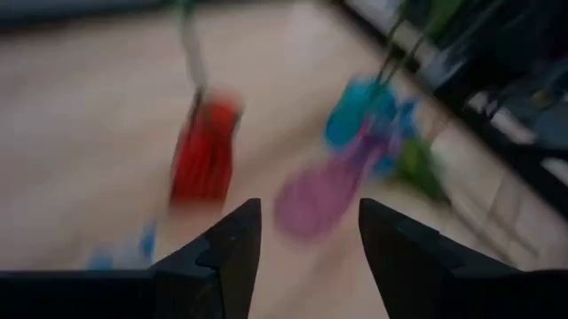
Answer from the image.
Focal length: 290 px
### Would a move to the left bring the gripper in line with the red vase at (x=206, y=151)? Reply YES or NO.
YES.

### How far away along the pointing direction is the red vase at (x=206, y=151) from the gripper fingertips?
0.119 metres.

